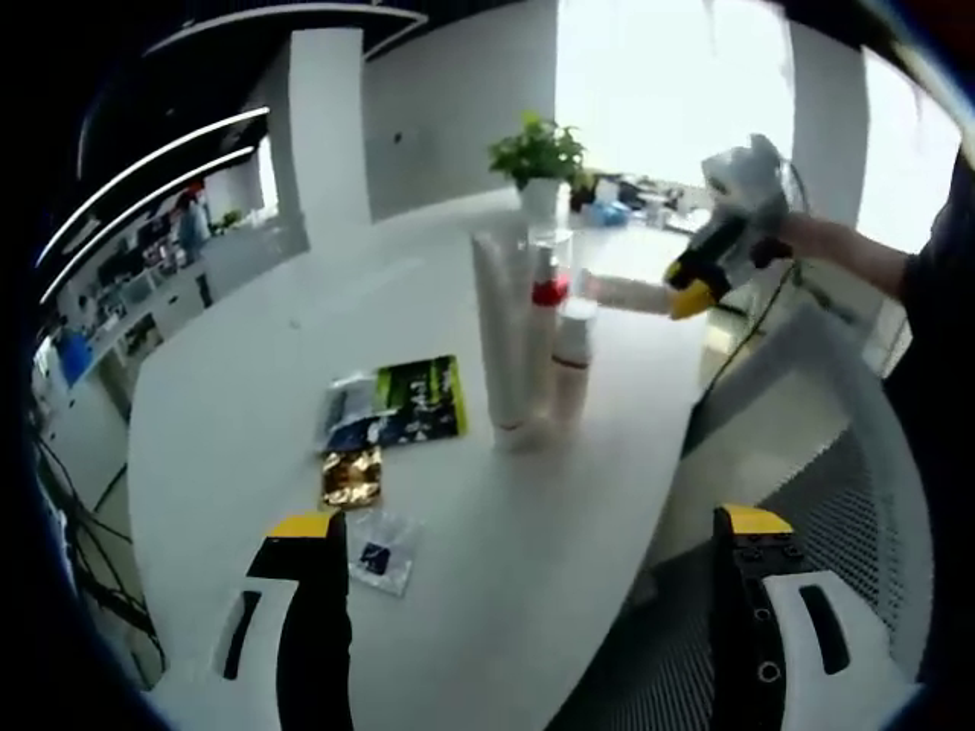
Q1. A gripper starting at the camera moves straight at a fixed speed. Which of the potted plant or the shorter bottle at (573, 334) takes more time to reach?
A1. the potted plant

Q2. If the image were spun a whole turn in its own plane, would the potted plant lie to the left or right of the gold packet at (351, 472)?
A2. right

Q3. If the arm on the image's left takes whichever of the two is further left, which does it take, the gold packet at (351, 472) or the potted plant?
A3. the gold packet

